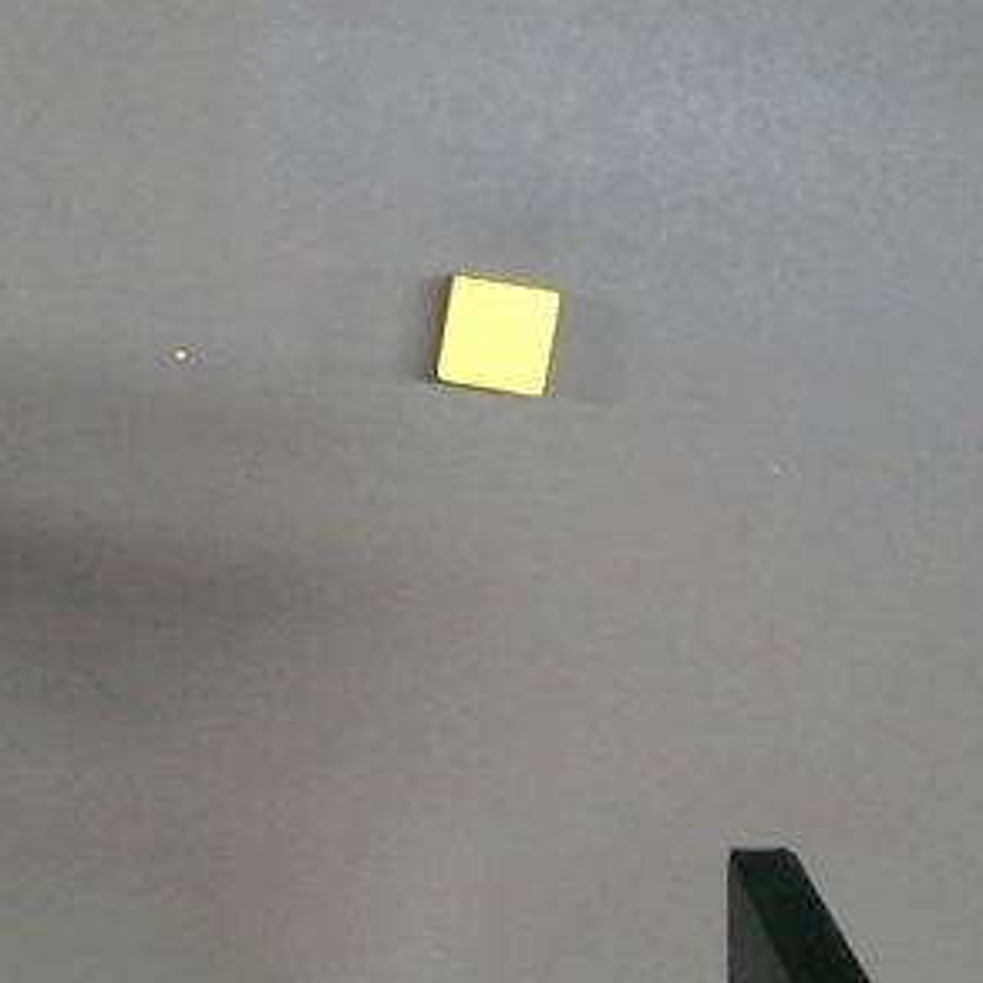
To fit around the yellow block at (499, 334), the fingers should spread 5.4 cm.
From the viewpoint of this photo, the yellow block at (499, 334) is 60.3 cm away.
